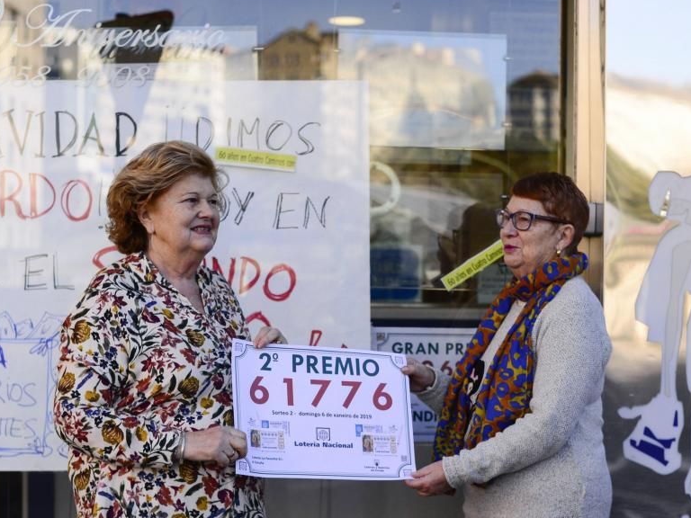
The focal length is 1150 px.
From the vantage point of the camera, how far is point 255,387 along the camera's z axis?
3.26 meters

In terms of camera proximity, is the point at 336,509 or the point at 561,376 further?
the point at 336,509

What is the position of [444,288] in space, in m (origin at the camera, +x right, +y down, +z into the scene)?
(0.37, 0.11, 4.35)

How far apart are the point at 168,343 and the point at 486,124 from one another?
5.97 feet

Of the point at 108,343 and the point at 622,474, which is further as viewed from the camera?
the point at 622,474

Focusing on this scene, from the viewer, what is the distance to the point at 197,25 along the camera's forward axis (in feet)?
14.1

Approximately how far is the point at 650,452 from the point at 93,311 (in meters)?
2.22

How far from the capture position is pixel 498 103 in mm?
4398

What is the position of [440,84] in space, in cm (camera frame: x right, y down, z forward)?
(36, -67, 438)

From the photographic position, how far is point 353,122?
4272 millimetres

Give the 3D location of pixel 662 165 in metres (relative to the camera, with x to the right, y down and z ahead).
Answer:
(1.17, -0.35, 4.23)

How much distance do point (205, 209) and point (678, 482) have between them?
83.9 inches

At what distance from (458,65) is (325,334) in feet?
3.77

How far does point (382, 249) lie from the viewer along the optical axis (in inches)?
171

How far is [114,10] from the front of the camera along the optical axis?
431cm

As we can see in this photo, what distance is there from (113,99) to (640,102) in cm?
195

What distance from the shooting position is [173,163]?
321 cm

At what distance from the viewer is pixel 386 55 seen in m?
4.36

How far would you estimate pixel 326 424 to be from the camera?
132 inches

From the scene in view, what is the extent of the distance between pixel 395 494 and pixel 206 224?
1597 millimetres

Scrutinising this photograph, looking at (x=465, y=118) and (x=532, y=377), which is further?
(x=465, y=118)
